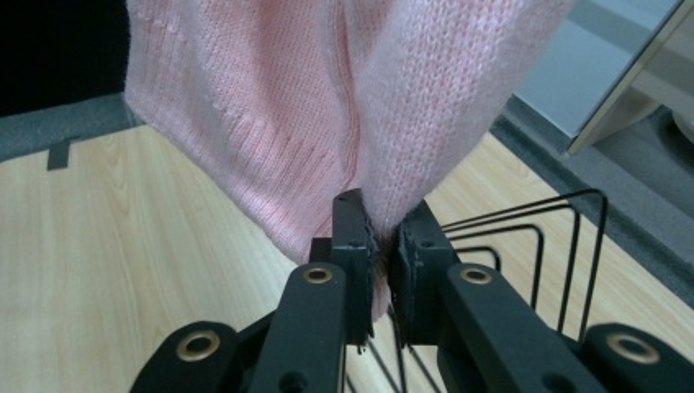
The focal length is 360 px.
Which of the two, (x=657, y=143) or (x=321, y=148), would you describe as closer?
(x=321, y=148)

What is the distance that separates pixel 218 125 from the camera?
13.4 cm

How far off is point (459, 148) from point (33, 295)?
0.405 m

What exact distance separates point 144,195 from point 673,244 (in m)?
1.496

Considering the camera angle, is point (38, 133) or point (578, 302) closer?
point (578, 302)

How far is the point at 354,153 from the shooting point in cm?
12.3

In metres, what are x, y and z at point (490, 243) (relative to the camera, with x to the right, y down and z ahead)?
(0.160, 0.052, 0.394)

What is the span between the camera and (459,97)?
71 mm

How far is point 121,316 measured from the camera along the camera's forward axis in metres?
0.316

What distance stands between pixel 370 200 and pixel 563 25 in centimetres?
145.8

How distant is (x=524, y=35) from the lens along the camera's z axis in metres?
0.068

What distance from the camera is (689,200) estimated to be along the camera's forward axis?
126.9 centimetres

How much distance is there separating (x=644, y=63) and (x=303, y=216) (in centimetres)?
137.8

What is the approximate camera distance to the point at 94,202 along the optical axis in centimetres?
38.9

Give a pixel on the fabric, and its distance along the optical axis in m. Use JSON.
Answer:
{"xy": [328, 107], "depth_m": 0.128}

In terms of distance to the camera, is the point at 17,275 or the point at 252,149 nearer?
the point at 252,149

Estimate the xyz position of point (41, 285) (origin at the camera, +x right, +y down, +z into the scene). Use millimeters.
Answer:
(-282, 83, 327)

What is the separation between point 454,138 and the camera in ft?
0.253
